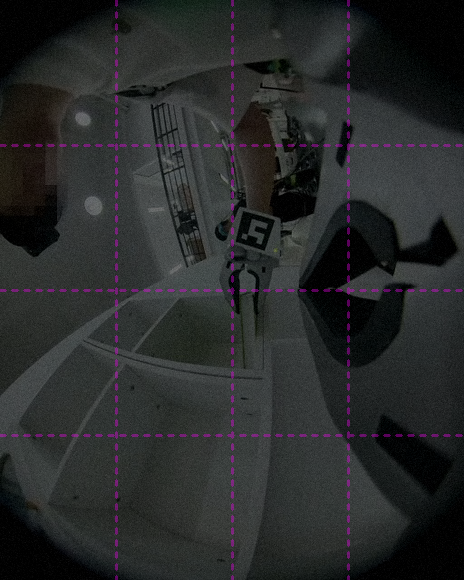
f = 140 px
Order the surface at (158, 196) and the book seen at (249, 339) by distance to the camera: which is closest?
the book seen at (249, 339)
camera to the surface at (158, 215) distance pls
3.99m
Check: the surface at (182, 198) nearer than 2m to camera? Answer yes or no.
no
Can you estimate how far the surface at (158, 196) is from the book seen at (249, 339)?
5.52m
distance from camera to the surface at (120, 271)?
3.50m
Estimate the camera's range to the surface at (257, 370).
0.21m
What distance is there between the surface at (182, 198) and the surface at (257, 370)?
4.64m
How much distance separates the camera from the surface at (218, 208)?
3.20m
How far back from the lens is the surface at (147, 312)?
0.56m
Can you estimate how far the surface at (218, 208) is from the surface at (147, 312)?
3.42m
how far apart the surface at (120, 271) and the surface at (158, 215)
2.22m
